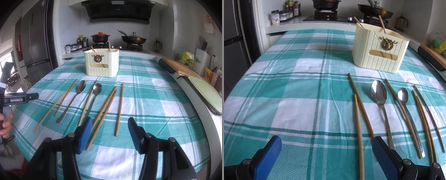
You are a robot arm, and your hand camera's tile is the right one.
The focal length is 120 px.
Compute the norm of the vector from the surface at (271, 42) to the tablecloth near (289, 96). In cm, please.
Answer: 68.3 cm
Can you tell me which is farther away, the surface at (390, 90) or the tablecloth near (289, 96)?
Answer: the surface at (390, 90)
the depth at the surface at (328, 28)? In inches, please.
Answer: 26.5 in
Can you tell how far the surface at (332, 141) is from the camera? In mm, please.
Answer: 178 mm
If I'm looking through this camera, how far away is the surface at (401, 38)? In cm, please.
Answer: 33.3 cm
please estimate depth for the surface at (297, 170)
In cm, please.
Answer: 13.3 cm
